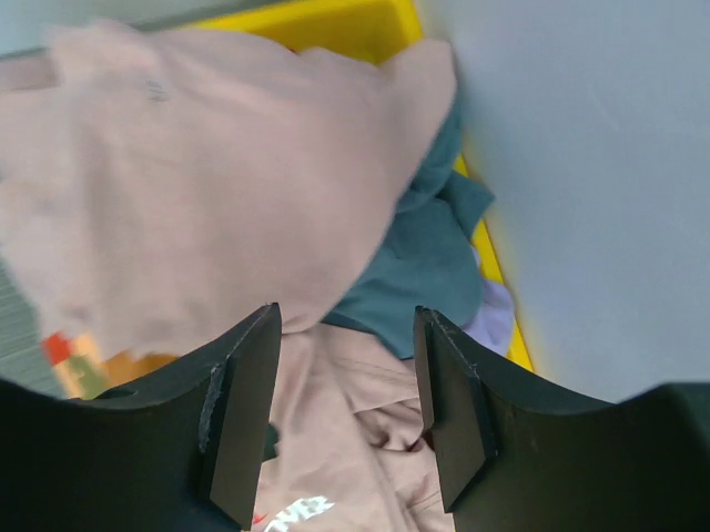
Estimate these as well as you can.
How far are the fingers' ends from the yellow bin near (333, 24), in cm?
23.2 cm

